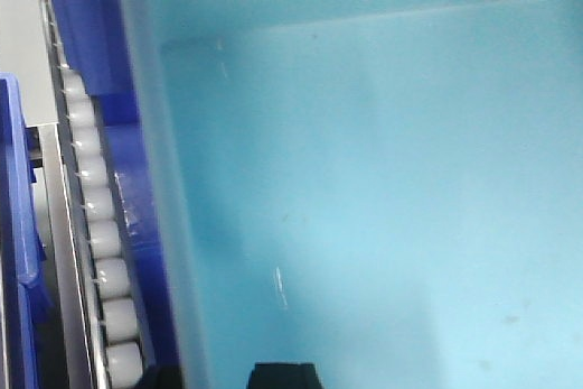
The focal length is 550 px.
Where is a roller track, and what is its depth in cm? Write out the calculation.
Position in the image: (93, 235)
Opposite edges: (87, 225), (117, 220)
Apparent size = sqrt((117 - 87)**2 + (225 - 220)**2) = 30 px
Real size ~ 2.2 cm
Depth = focal length * real size / apparent size = 550 * 2.2 / 30 = 40.3 cm
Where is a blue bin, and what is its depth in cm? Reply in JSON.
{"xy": [381, 224], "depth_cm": 19.2}
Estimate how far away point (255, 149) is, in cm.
19.9
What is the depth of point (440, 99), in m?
0.201
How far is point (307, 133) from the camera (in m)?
0.199
